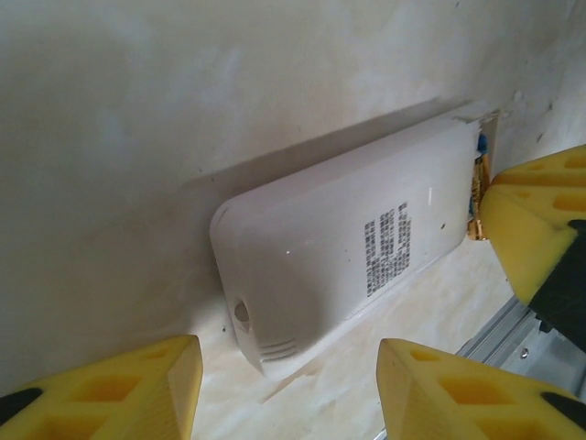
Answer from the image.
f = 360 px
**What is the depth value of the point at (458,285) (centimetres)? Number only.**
19.0

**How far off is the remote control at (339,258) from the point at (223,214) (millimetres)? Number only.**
33

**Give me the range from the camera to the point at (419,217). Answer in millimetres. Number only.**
115

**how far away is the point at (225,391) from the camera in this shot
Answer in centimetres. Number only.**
11.2

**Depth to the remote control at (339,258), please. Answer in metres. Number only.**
0.097

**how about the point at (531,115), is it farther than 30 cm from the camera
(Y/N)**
N

